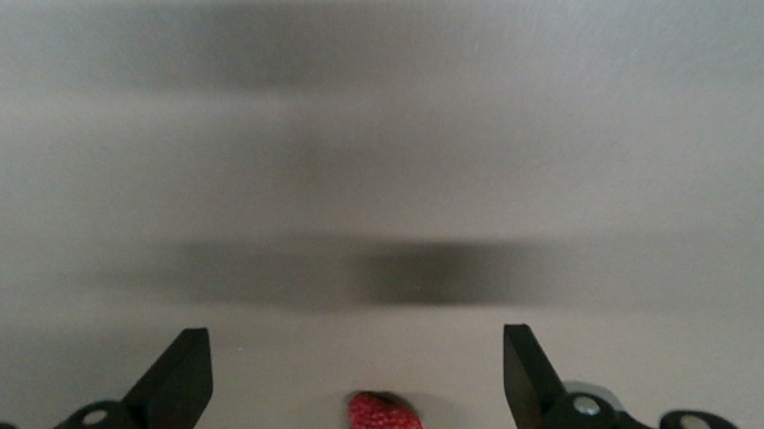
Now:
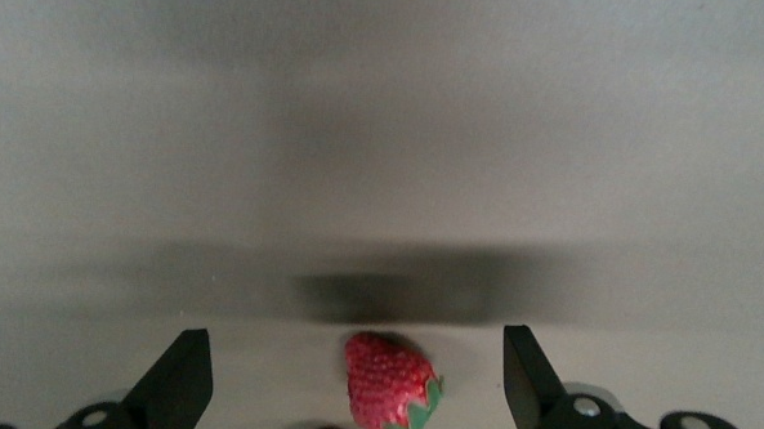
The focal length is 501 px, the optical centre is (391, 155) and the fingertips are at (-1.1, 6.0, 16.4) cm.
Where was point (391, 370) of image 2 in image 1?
[386, 425]
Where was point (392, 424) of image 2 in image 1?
out of view
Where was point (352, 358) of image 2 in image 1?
[354, 416]
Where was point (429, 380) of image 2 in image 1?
out of view
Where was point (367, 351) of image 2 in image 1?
[367, 409]
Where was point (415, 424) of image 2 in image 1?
out of view
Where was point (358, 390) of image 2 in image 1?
out of view
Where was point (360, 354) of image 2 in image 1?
[361, 412]
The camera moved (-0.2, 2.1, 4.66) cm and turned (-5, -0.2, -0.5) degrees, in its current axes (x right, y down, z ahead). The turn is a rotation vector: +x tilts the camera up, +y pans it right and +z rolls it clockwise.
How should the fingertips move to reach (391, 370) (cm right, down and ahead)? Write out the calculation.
In image 1: (386, 425)
Lens distortion: small
With the camera's turn undone = (386, 425) rotated by (5, 0.2, 0.5) degrees = (386, 371)
Parallax in x = 386 − 391 = -5 px, too small to triangulate
Estimated depth ≈ 16.6 cm
Right of the camera = (x − centre x) × depth / focal length = (391 − 391) × 16.6 / 501 = 0.0 cm
Down from the camera = (y − centre y) × depth / focal length = (370 − 155) × 16.6 / 501 = 7.1 cm
From the fingertips = (right, down, depth) − fingertips = (0.0, 7.1, 16.6) − (-1.1, 6.0, 16.4) = (1.1, 1.1, 0.2) cm
Would the fingertips close on that exact spot? maybe
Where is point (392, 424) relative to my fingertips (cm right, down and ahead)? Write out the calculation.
In image 1: out of view, so can't triangulate
Estimated depth ≈ 16.1 cm
Right of the camera = (x − centre x) × depth / focal length = (392 − 391) × 16.1 / 501 = 0.0 cm
Down from the camera = (y − centre y) × depth / focal length = (424 − 155) × 16.1 / 501 = 8.6 cm
From the fingertips = (right, down, depth) − fingertips = (0.0, 8.6, 16.1) − (-1.1, 6.0, 16.4) = (1.1, 2.6, -0.3) cm
Would the fingertips close on that exact spot? no
